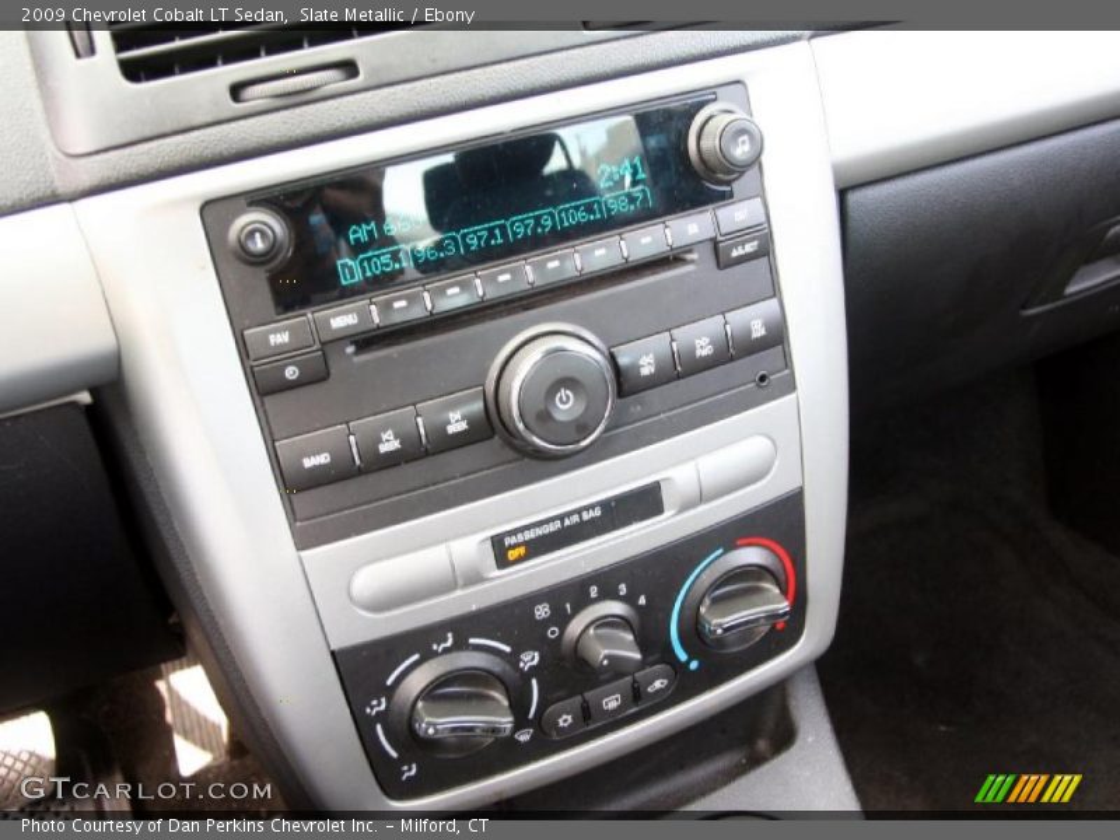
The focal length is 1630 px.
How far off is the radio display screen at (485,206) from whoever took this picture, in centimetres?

54.3

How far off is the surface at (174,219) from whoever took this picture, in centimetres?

51.3

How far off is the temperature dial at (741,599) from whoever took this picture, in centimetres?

62.1

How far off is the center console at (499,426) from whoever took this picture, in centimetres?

54.9

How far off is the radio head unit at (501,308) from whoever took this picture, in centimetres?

55.2

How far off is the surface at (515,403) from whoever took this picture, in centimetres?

54.0

